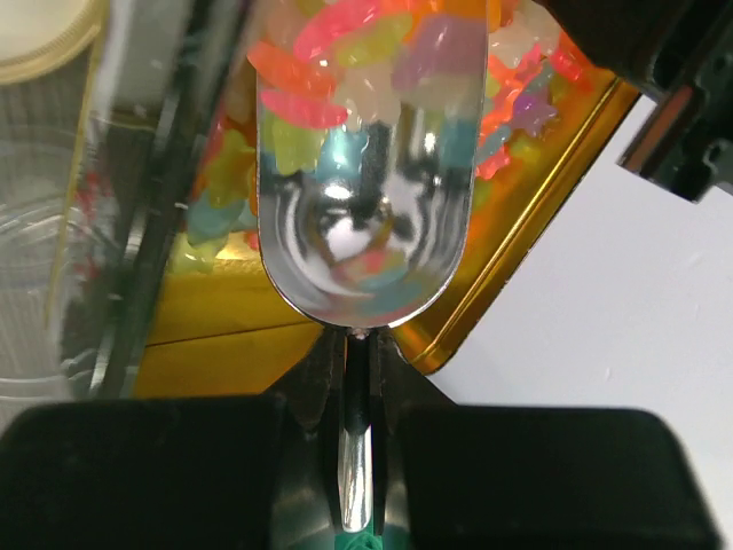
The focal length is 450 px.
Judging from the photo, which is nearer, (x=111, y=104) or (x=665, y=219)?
(x=111, y=104)

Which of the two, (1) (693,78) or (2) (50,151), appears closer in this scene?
(1) (693,78)

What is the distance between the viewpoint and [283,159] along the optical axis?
0.378 feet

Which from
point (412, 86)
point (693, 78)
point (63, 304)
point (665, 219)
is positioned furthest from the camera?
point (665, 219)

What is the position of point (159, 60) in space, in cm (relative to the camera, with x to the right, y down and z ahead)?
(-8.0, -8.2, 17.1)

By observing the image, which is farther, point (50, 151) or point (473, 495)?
point (50, 151)

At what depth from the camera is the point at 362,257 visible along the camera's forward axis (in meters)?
0.121

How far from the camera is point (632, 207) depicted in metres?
0.491

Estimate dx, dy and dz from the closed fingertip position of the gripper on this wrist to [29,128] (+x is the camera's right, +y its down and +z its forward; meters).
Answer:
(-0.118, -0.070, 0.008)

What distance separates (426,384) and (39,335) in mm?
216

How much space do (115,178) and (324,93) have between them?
123 millimetres

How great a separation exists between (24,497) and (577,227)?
0.581m

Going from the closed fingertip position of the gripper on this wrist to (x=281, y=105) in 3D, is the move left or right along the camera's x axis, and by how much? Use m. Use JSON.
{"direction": "left", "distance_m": 0.019}

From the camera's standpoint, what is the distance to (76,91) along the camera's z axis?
6.29 inches

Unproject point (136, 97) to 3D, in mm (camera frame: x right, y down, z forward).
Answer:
(-91, -70, 175)

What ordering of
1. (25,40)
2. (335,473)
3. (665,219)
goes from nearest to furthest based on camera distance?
(335,473), (25,40), (665,219)

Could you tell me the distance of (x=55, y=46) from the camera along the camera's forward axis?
14.6 cm

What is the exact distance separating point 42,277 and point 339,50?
0.173 metres

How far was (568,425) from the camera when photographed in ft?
0.108

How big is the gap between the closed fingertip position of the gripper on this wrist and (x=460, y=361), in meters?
0.597

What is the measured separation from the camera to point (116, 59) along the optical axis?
0.527 feet

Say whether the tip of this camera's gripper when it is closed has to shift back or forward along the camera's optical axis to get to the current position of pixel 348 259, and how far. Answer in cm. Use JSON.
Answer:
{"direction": "back", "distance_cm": 2.9}

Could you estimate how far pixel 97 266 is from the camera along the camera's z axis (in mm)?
214

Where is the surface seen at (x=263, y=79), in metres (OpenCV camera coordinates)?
(-0.026, -0.049, 0.112)

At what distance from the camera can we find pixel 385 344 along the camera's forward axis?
0.374 ft

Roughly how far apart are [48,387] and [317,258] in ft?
0.704

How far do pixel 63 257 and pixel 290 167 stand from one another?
144 mm
